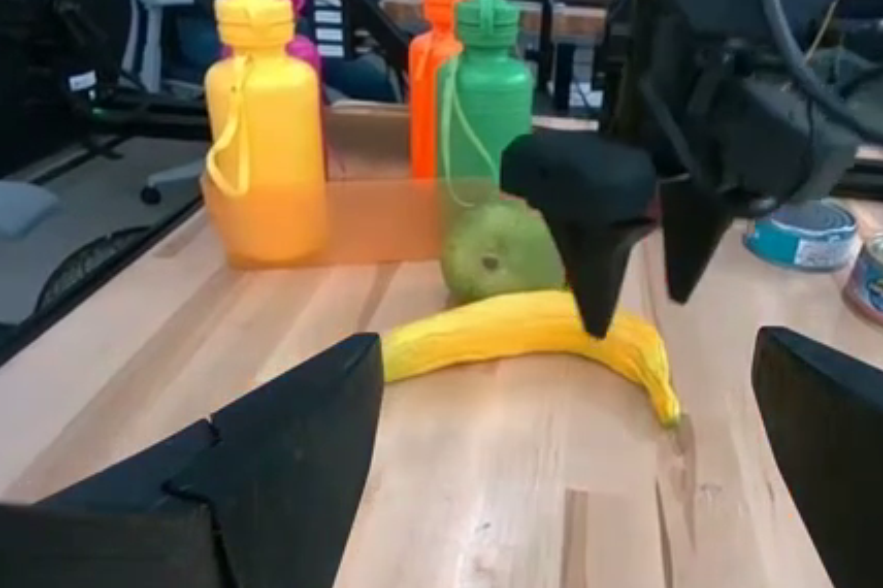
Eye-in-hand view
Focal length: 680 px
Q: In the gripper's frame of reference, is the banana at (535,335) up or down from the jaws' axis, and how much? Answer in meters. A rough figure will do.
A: 0.13 down
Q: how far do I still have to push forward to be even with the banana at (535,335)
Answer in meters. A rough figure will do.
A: 0.26
